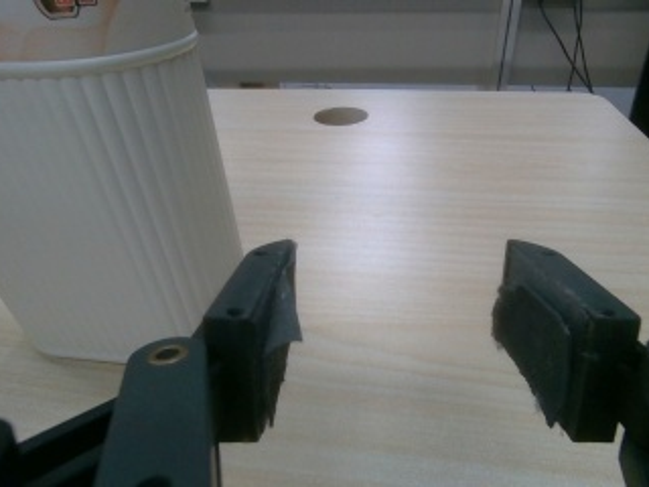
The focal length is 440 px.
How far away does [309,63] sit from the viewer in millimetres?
1575

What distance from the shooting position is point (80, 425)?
0.065 metres

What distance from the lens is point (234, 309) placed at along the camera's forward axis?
0.244ft

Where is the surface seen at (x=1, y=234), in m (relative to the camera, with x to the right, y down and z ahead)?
(-0.104, -0.003, 0.150)

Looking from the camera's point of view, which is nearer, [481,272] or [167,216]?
[167,216]

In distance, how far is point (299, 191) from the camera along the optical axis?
29.3cm

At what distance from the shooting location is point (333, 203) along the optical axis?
0.278 metres

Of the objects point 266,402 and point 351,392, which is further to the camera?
point 351,392

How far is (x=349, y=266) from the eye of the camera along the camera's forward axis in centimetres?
22.6

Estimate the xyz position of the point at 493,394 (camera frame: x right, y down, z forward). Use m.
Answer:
(0.063, 0.056, 0.159)

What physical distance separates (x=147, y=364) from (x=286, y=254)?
0.038 metres

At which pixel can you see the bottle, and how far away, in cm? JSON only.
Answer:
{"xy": [82, 203], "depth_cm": 13.9}

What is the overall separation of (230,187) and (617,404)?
26.9cm

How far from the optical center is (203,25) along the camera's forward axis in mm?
1556

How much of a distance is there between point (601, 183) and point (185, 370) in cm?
29.8

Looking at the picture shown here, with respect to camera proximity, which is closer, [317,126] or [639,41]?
[317,126]

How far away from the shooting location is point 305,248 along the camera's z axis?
0.241m

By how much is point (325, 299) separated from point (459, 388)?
0.240 ft
